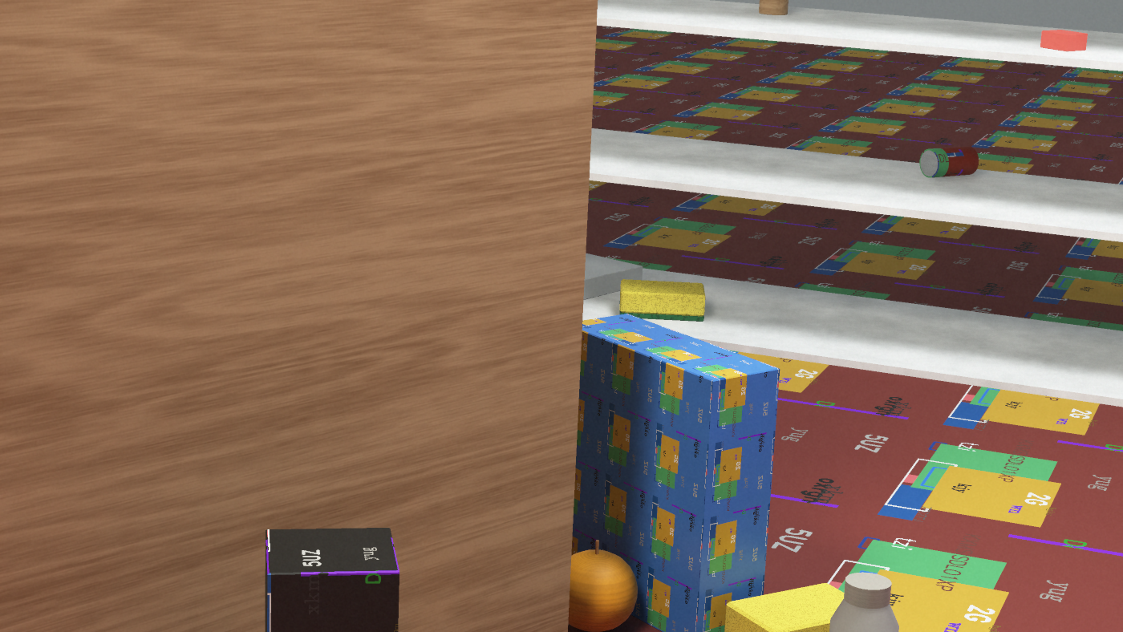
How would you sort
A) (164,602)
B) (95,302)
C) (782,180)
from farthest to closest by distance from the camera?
1. (782,180)
2. (164,602)
3. (95,302)

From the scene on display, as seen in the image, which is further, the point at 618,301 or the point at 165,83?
the point at 618,301

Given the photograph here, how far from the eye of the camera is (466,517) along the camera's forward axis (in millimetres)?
1283

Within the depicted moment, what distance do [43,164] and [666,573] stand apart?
60.4 cm

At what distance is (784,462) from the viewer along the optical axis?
183.0cm

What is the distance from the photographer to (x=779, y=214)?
9.648 ft

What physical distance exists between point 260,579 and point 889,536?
0.67 m

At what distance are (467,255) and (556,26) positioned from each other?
155mm

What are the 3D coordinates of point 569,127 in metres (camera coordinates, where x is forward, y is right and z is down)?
(1.277, 0.005, -0.121)

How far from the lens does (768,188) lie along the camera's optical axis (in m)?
2.17

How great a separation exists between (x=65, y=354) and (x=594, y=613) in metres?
0.51

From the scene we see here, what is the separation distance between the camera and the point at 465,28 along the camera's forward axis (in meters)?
1.19

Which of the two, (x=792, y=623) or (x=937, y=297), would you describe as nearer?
(x=792, y=623)

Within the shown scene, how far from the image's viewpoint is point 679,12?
2263 mm

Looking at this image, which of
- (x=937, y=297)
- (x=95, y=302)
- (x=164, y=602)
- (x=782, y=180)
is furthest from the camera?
(x=937, y=297)

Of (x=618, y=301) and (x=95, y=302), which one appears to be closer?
(x=95, y=302)

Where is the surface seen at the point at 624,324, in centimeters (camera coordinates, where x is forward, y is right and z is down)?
(150.0, 4.7, 0.6)

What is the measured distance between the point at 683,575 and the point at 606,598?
0.188ft

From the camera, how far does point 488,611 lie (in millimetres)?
1317

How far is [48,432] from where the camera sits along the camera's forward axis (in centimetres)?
103.8

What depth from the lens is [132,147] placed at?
1039 mm

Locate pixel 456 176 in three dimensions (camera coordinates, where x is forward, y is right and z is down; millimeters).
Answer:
(1213, -64, -85)

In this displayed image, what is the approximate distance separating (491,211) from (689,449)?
0.26m
